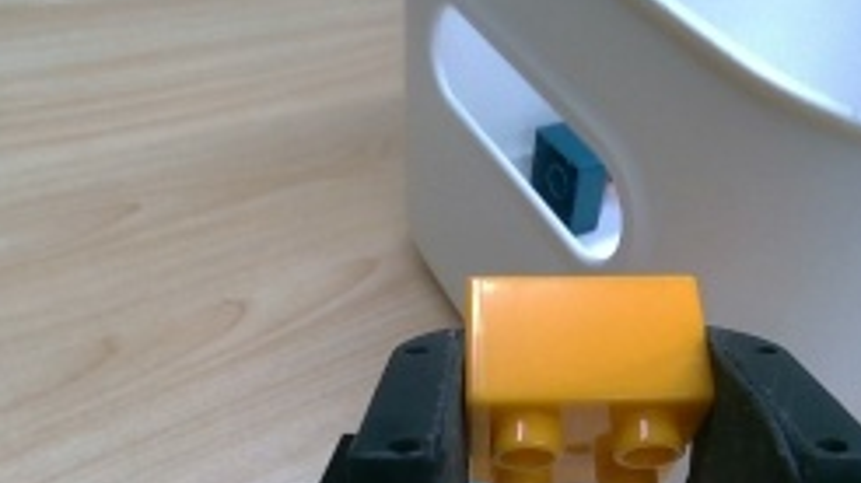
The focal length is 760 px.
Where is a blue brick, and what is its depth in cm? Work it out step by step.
Pixel: (572, 176)
Opposite edges: (535, 138), (601, 215)
Size in the image = √((601 - 535)² + (215 - 138)²) = 101 px
Actual size ≈ 3.9 cm
Depth = focal length × actual size / size in the image = 760 × 3.9 / 101 = 29.3 cm
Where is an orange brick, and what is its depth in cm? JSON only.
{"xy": [582, 365], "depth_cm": 8.8}
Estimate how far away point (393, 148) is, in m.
0.33
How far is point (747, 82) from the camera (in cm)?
11.3
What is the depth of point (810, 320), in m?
0.14
